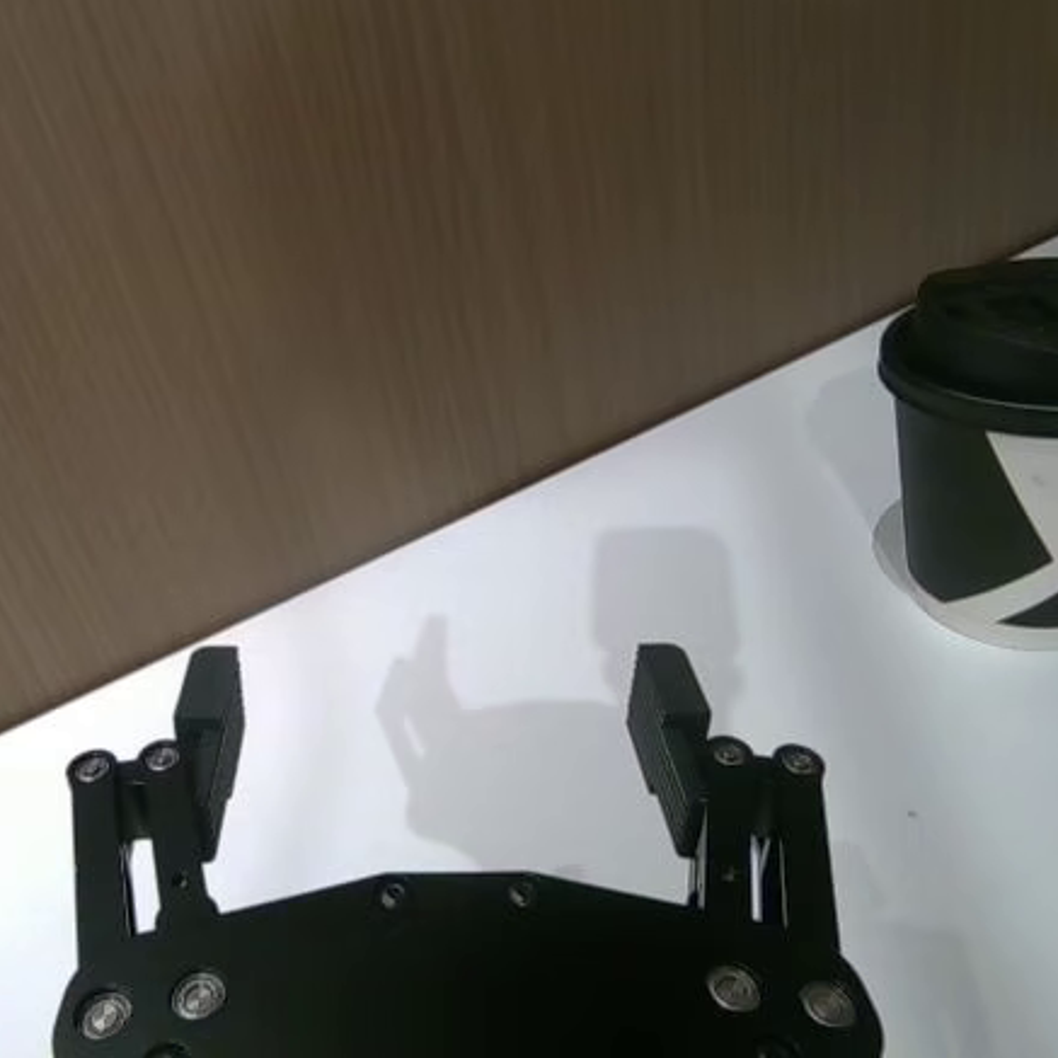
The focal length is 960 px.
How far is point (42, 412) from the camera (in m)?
0.34
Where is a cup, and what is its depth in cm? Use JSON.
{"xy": [1030, 369], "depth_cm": 24.8}
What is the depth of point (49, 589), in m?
0.36
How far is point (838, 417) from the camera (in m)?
0.40
